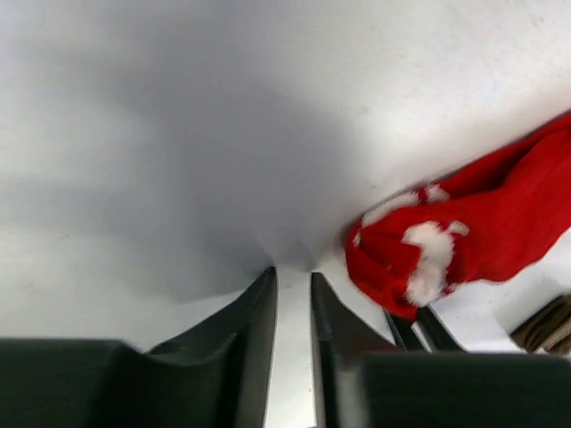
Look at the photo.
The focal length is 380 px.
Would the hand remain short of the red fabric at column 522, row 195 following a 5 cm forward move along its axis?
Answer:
nope
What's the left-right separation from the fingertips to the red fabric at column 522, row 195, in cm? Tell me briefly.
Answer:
Estimate: 9.3 cm right.
